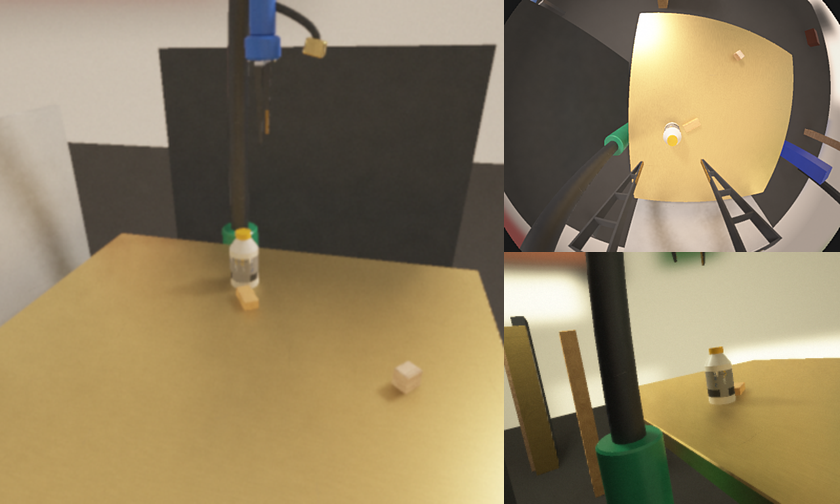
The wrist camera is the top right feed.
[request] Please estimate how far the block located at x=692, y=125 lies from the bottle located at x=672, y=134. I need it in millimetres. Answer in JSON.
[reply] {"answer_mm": 109}
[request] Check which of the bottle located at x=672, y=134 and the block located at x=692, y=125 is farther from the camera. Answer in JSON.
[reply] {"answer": "block"}
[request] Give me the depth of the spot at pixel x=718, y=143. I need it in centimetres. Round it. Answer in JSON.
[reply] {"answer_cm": 47}
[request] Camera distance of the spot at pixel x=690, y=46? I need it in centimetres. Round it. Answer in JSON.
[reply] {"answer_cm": 38}
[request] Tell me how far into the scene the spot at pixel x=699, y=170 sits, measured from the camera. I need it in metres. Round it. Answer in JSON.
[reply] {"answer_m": 0.50}
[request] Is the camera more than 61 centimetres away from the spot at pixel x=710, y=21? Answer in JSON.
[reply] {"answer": false}
